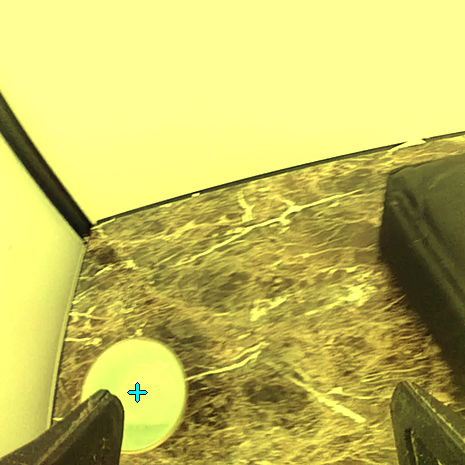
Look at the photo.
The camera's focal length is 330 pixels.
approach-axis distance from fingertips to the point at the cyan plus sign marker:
6 inches
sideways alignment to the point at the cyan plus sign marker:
left: 5 inches
